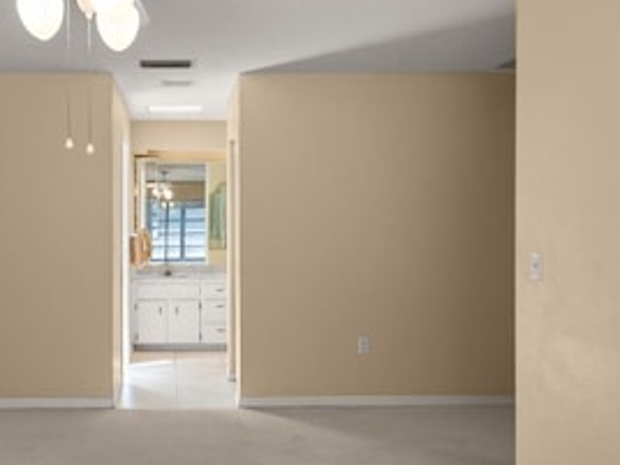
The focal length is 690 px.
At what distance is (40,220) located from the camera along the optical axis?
15.3 ft

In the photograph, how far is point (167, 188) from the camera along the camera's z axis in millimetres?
7650

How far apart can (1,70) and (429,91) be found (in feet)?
9.98

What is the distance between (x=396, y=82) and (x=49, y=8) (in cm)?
365

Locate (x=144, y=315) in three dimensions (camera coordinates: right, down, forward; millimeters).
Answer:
(-1755, 873, 7106)

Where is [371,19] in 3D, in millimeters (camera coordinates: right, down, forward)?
(300, -1137, 3810)

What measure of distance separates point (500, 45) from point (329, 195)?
148 centimetres

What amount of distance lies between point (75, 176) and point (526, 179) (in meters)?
2.99

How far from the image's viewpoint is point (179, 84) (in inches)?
206

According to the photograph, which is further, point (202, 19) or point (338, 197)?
point (338, 197)

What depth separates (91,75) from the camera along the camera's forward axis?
15.5ft

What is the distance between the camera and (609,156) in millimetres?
2627

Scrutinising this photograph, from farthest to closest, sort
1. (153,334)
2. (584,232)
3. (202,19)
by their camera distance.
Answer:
(153,334) → (202,19) → (584,232)

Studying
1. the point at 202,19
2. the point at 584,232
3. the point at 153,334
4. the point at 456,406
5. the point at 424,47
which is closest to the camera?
the point at 584,232

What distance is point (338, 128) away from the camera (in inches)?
202

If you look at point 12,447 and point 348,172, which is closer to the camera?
point 12,447

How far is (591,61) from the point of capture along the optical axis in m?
2.71

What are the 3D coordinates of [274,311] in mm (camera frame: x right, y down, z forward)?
(-287, 569, 5077)

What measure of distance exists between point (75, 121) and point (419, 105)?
247cm

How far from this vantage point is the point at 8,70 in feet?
14.8

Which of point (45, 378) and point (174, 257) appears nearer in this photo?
point (45, 378)

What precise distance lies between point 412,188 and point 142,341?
11.4 feet

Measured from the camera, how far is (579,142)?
110 inches
